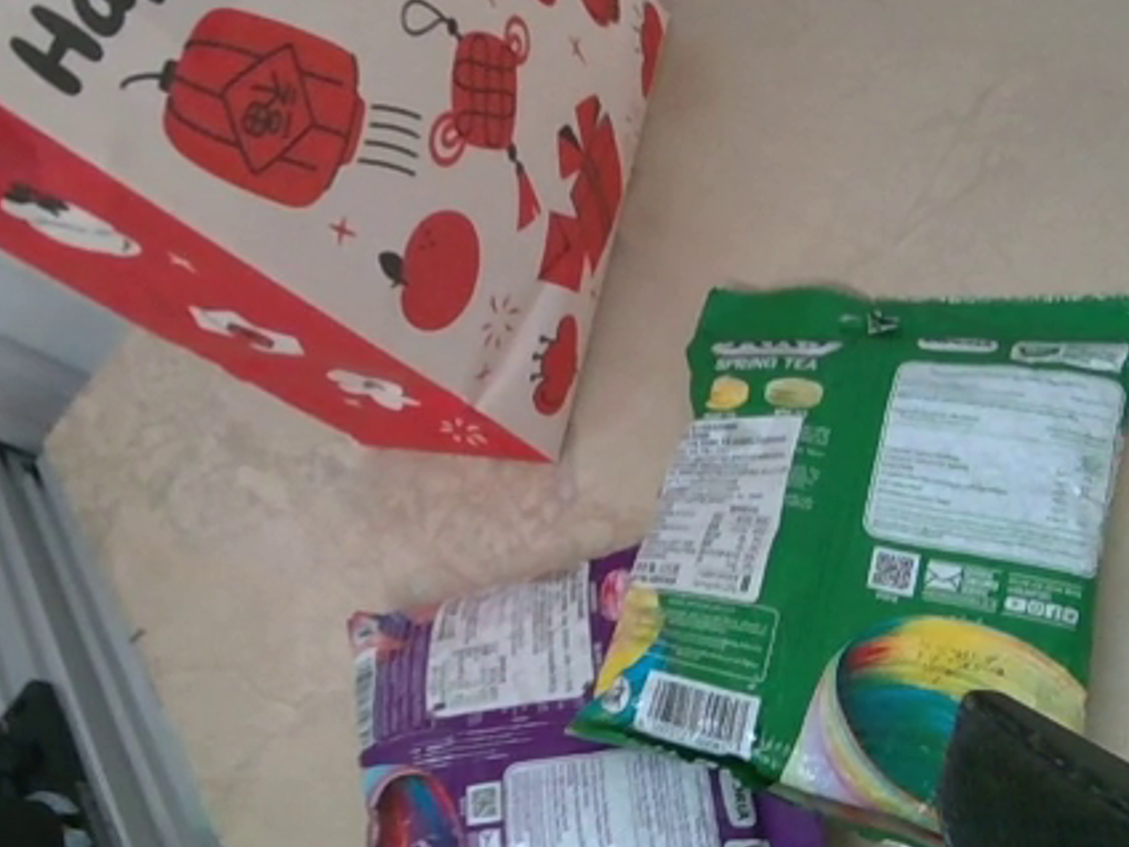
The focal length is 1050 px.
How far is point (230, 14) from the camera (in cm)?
26.5
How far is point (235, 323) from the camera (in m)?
0.344
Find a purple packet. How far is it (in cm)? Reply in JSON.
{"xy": [528, 837], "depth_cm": 31.6}
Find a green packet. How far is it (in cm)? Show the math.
Position in the image: (872, 550)
Edges: (678, 461), (1092, 589)
Apparent span = sqrt((1092 - 678)^2 + (589 - 461)^2) = 433 px
True span: about 12.1 cm
Distance from the camera = focal length * true span / apparent span = 1050 * 12.1 / 433 = 29.3 cm
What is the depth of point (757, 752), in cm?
28.1
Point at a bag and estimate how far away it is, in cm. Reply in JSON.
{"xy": [267, 46], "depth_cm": 27.6}
